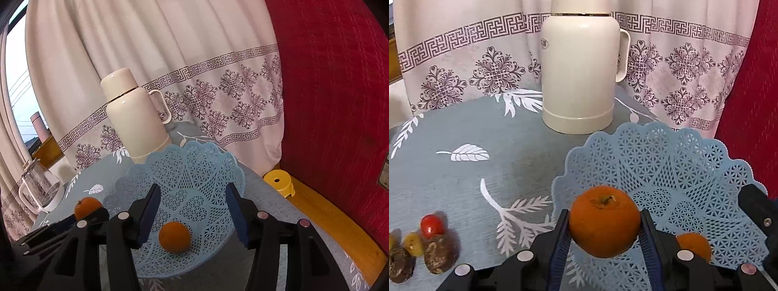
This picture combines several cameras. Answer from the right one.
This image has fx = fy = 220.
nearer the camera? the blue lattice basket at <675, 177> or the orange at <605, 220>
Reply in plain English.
Going with the orange.
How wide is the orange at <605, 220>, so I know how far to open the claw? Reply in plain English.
roughly 1.4 inches
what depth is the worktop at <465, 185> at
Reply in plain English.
It's roughly 9.2 inches from the lens.
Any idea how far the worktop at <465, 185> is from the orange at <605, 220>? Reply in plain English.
About 8.7 inches.
